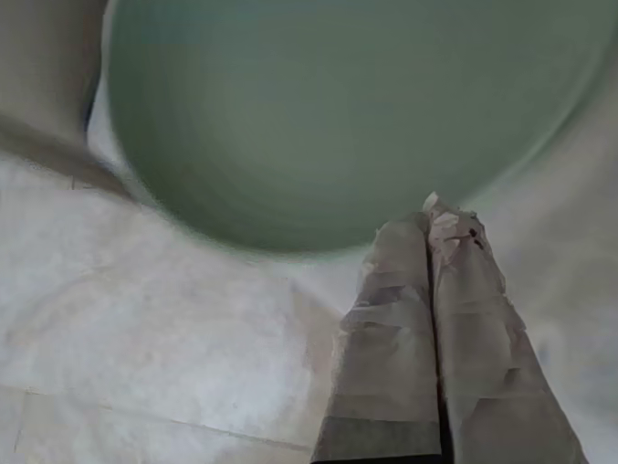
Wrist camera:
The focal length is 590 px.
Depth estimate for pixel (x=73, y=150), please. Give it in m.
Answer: I'd say 0.320 metres.
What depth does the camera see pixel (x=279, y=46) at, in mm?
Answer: I'd say 234 millimetres.
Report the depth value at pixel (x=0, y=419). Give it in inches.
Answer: 39.4 inches from the camera.
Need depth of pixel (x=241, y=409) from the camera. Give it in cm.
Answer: Estimated at 78.5 centimetres.
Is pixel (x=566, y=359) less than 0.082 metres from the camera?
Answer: No
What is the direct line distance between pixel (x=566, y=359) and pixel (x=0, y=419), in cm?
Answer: It comes to 104.2 centimetres.
